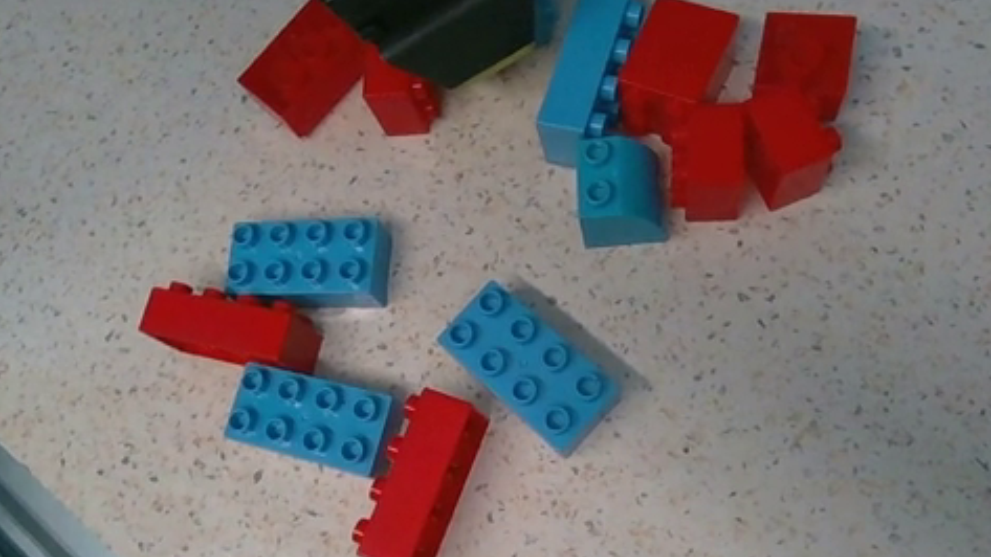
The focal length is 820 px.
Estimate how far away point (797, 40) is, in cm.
29.7
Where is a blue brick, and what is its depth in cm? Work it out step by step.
Pixel: (497, 338)
Endpoints: (467, 308), (594, 423)
Span in the image = sqrt((594 - 467)^2 + (423 - 308)^2) = 171 px
Actual span: about 6.4 cm
Distance = focal length * actual span / span in the image = 820 * 6.4 / 171 = 30.7 cm
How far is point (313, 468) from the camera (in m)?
0.327
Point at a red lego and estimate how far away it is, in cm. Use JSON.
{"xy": [432, 453], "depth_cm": 28.5}
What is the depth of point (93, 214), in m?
0.381
